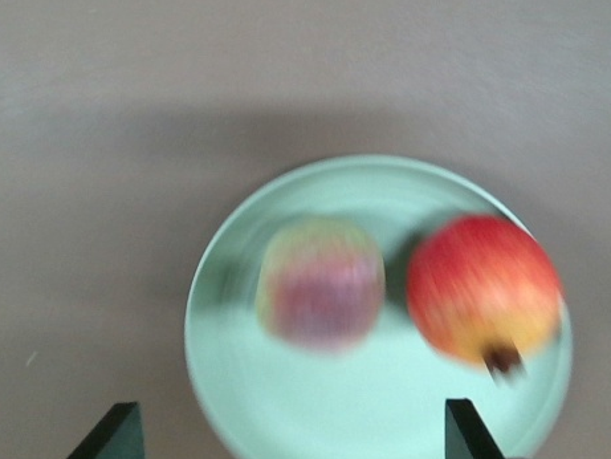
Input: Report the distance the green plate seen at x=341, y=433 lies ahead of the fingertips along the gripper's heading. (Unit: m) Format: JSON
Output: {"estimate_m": 0.166}
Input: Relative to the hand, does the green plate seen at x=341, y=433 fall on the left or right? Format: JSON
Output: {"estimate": "right"}
